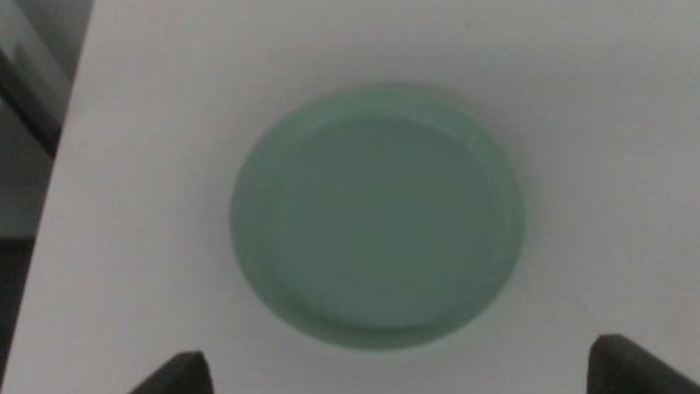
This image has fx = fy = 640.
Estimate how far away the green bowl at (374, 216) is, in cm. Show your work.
Actual span ≈ 18.5 cm
Edge pixels: (250, 282), (504, 155)
Span in the image = √((504 − 250)² + (282 − 155)²) = 284 px
Distance from the camera = focal length × actual span ÷ span in the image = 640 × 18.5 ÷ 284 = 41.7 cm
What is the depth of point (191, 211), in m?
0.42
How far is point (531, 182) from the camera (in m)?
0.43
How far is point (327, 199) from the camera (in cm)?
42.1
